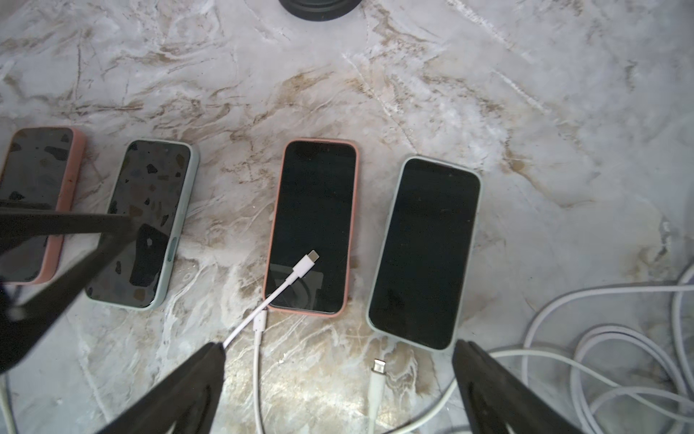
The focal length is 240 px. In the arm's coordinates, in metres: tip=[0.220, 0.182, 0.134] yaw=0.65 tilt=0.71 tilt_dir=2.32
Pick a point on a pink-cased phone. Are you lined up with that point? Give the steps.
Pink-cased phone: at (302, 139)
Spot straight below the gripper: (355, 314)
Offset right in the picture ~ -0.050 m
Offset up in the picture ~ 0.150 m
Picture right, in the arm's axes = (cos(yaw), sin(yaw)) = (cos(0.65), sin(0.65)) = (0.796, 0.605)
Picture up, in the arm's axes = (-sin(yaw), cos(yaw)) = (-0.605, 0.796)
Move = offset right * picture right + offset up * picture up = -0.050 * (0.796, 0.605) + 0.150 * (-0.605, 0.796) = (-0.131, 0.089) m
Target = tip + move = (0.220, 0.182) + (-0.131, 0.089) = (0.089, 0.271) m
Distance to move = sqrt((-0.131)**2 + 0.089**2) = 0.158 m
Lined up (within 0.02 m)? 0.158 >= 0.02, so no
